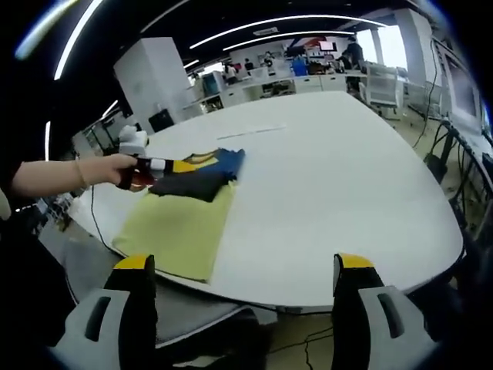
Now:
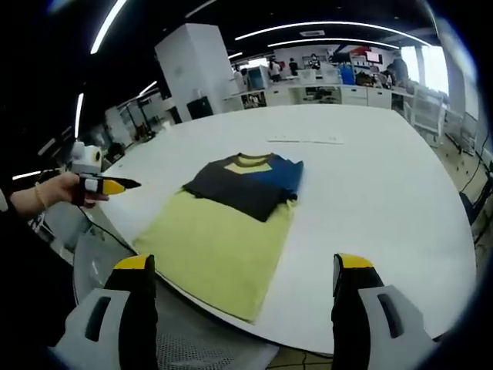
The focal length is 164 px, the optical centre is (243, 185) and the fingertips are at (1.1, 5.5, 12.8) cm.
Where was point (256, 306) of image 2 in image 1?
[208, 267]
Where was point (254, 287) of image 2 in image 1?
[206, 252]
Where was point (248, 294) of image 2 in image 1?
[201, 258]
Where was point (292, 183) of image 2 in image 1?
[233, 167]
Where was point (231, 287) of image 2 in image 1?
[188, 256]
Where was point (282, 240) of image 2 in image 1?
[225, 213]
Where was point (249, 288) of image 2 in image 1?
[202, 254]
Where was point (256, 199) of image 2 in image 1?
[204, 185]
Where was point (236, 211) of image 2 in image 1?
[189, 199]
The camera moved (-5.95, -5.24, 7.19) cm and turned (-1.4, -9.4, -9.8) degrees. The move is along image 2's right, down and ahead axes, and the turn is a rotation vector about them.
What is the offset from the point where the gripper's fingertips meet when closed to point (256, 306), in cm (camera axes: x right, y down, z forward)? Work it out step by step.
In image 1: (208, 267)
Lens distortion: too large to triangulate
Depth ≈ 19.5 cm
Right of the camera ≈ 1.9 cm
Down from the camera ≈ 18.1 cm
Offset = (right, down, depth) − fingertips = (1.9, 18.1, 19.5) − (1.1, 5.5, 12.8) = (0.8, 12.6, 6.7) cm
Would closing now pinch that exact spot? no
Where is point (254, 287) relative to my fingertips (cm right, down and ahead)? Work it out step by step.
In image 1: (206, 252)
Lens distortion: too large to triangulate
Depth ≈ 22.2 cm
Right of the camera ≈ 1.8 cm
Down from the camera ≈ 16.0 cm
Offset = (right, down, depth) − fingertips = (1.8, 16.0, 22.2) − (1.1, 5.5, 12.8) = (0.7, 10.5, 9.4) cm
Would closing now pinch that exact spot? no
